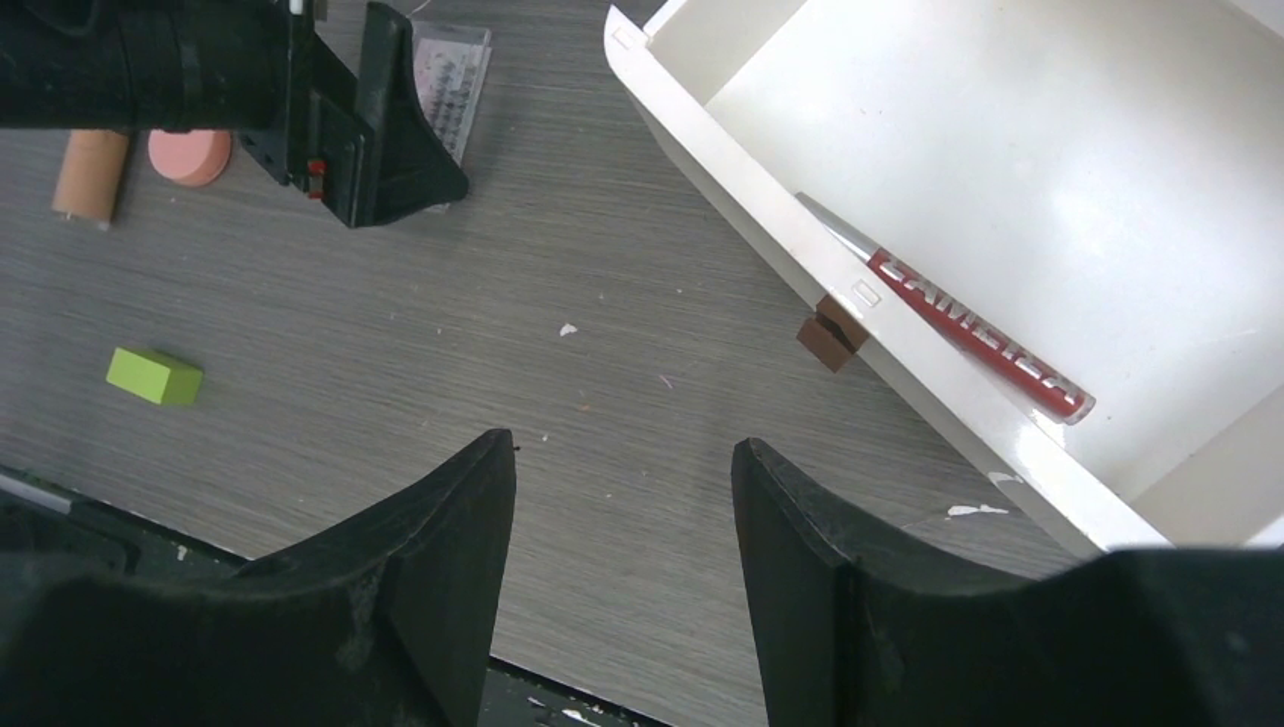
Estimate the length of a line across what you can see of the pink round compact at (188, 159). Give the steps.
Actual size ≈ 5.6 cm
Endpoints: (150, 159), (229, 159)
Size in pixels = 229 − 150 = 79 px
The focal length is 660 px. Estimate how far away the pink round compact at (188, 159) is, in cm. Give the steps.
Distance from the camera = focal length × actual size ÷ size in pixels = 660 × 5.6 ÷ 79 = 46.8 cm
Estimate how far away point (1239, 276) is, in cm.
22.5
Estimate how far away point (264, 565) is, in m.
0.077
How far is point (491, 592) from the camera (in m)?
0.125
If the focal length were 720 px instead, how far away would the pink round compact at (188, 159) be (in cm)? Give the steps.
Distance from the camera = focal length × actual size ÷ size in pixels = 720 × 5.6 ÷ 79 = 51.0 cm
